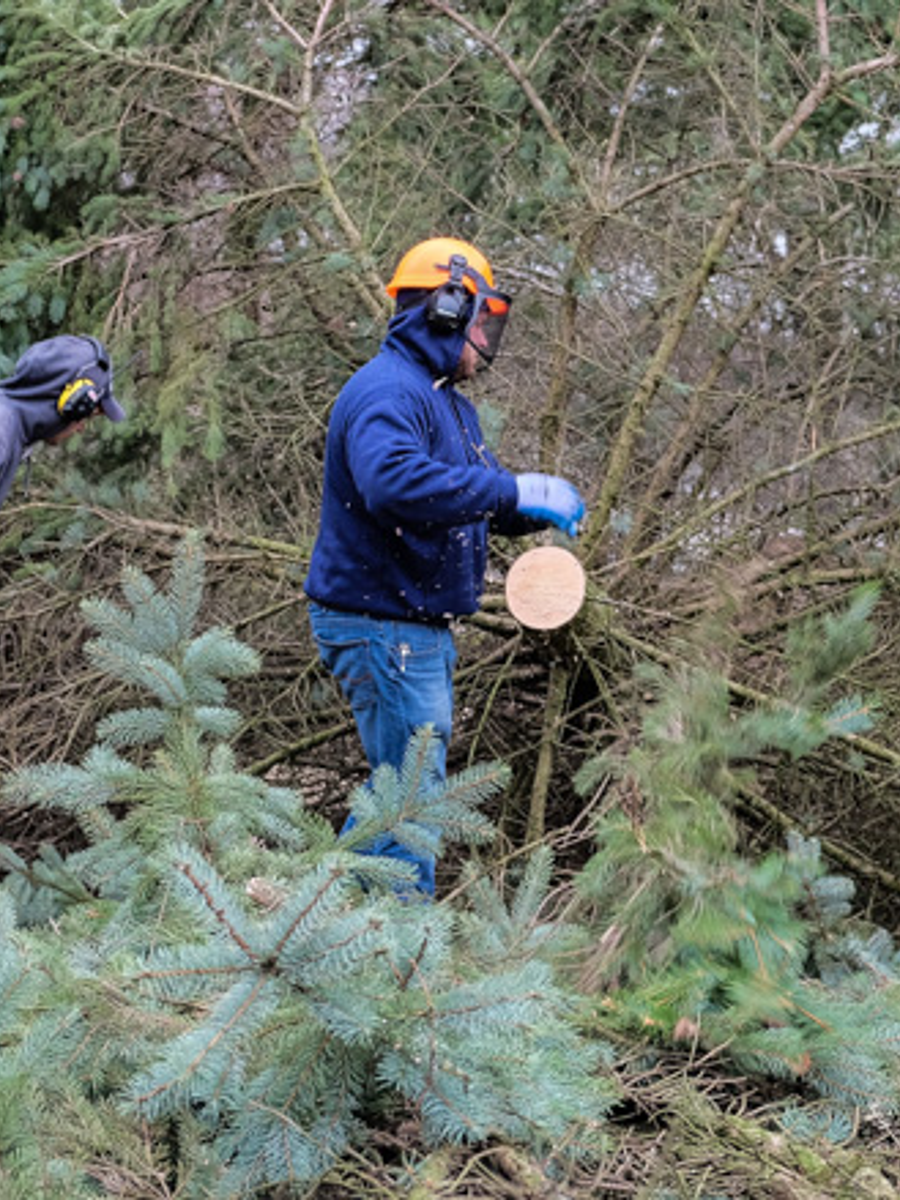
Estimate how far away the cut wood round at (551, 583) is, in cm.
478.9
